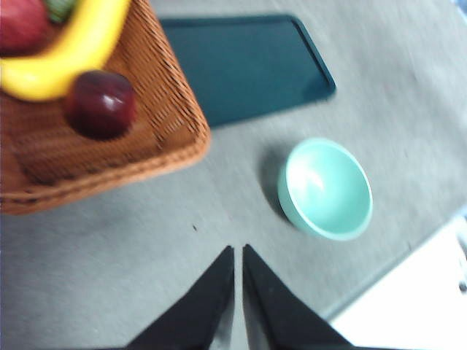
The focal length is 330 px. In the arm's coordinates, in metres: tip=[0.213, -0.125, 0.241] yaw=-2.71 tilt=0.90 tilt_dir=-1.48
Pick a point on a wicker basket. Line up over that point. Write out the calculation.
Wicker basket: pixel (54, 167)
Where the gripper would land: (150, 309)
Gap right in the picture ≈ -0.104 m
Gap up in the picture ≈ 0.119 m
Picture right, in the arm's axes = (cos(yaw), sin(yaw)) = (cos(-2.71), sin(-2.71)) = (-0.908, -0.418)
Picture up, in the arm's axes = (-sin(yaw), cos(yaw)) = (0.418, -0.908)
Move = gap right × picture right + gap up × picture up = -0.104 × (-0.908, -0.418) + 0.119 × (0.418, -0.908) = (0.144, -0.065) m
Goal = tip + move = (0.213, -0.125) + (0.144, -0.065) = (0.357, -0.190) m
Distance to move = √(0.144² + (-0.065)²) = 0.158 m
Already lined up (within 0.02 m)? 0.158 ≥ 0.02, so no
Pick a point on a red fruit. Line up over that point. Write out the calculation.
Red fruit: pixel (23, 17)
Where the gripper would land: (150, 309)
Gap right in the picture ≈ -0.146 m
Gap up in the picture ≈ 0.224 m
Picture right, in the arm's axes = (cos(yaw), sin(yaw)) = (cos(-2.71), sin(-2.71)) = (-0.908, -0.418)
Picture up, in the arm's axes = (-sin(yaw), cos(yaw)) = (0.418, -0.908)
Move = gap right × picture right + gap up × picture up = -0.146 × (-0.908, -0.418) + 0.224 × (0.418, -0.908) = (0.226, -0.142) m
Goal = tip + move = (0.213, -0.125) + (0.226, -0.142) = (0.439, -0.267) m
Distance to move = √(0.226² + (-0.142)²) = 0.267 m
Already lined up (within 0.02 m)? 0.267 ≥ 0.02, so no
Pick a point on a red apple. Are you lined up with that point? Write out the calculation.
Red apple: pixel (101, 98)
Where the gripper would land: (150, 309)
Gap right in the picture ≈ -0.072 m
Gap up in the picture ≈ 0.162 m
Picture right, in the arm's axes = (cos(yaw), sin(yaw)) = (cos(-2.71), sin(-2.71)) = (-0.908, -0.418)
Picture up, in the arm's axes = (-sin(yaw), cos(yaw)) = (0.418, -0.908)
Move = gap right × picture right + gap up × picture up = -0.072 × (-0.908, -0.418) + 0.162 × (0.418, -0.908) = (0.133, -0.117) m
Goal = tip + move = (0.213, -0.125) + (0.133, -0.117) = (0.346, -0.242) m
Distance to move = √(0.133² + (-0.117)²) = 0.177 m
Lined up (within 0.02 m)? 0.177 ≥ 0.02, so no
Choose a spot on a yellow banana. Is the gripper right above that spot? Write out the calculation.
Yellow banana: pixel (41, 76)
Where the gripper would land: (150, 309)
Gap right in the picture ≈ -0.123 m
Gap up in the picture ≈ 0.181 m
Picture right, in the arm's axes = (cos(yaw), sin(yaw)) = (cos(-2.71), sin(-2.71)) = (-0.908, -0.418)
Picture up, in the arm's axes = (-sin(yaw), cos(yaw)) = (0.418, -0.908)
Move = gap right × picture right + gap up × picture up = -0.123 × (-0.908, -0.418) + 0.181 × (0.418, -0.908) = (0.187, -0.113) m
Goal = tip + move = (0.213, -0.125) + (0.187, -0.113) = (0.400, -0.238) m
Distance to move = √(0.187² + (-0.113)²) = 0.218 m
Lined up (within 0.02 m)? 0.218 ≥ 0.02, so no
